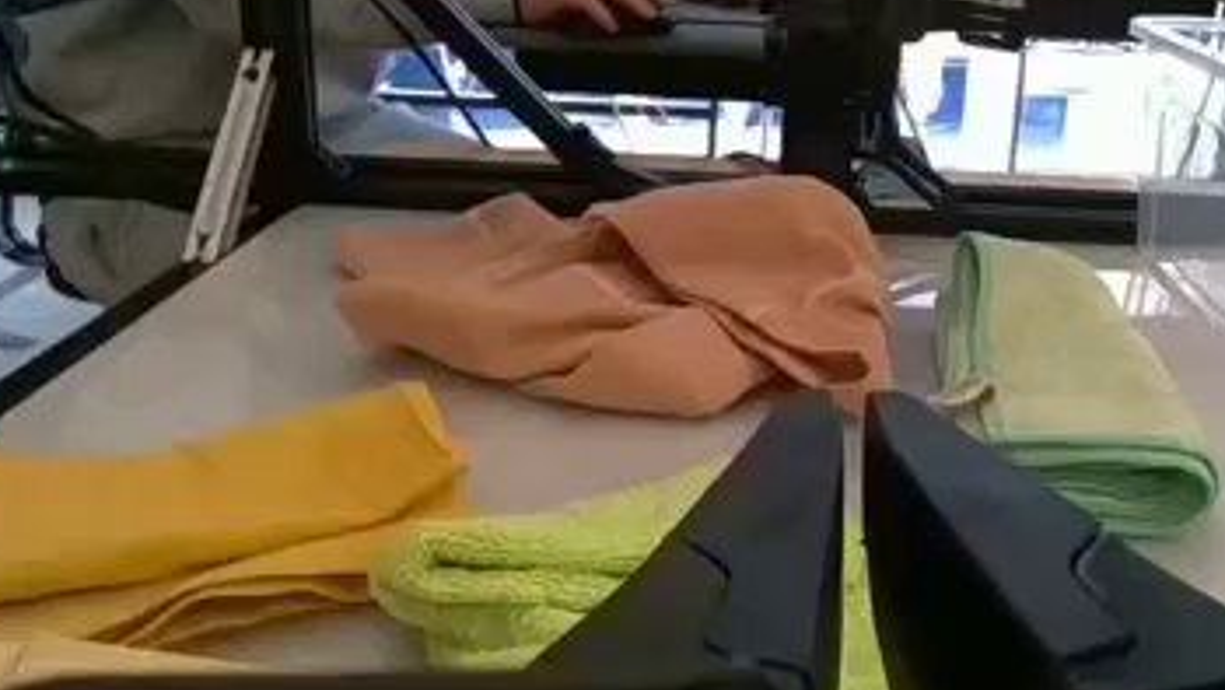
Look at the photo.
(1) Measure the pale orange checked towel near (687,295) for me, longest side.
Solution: approx. 0.256 meters
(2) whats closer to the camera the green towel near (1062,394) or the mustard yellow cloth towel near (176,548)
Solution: the mustard yellow cloth towel
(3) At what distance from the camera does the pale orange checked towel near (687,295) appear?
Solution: approx. 0.560 meters
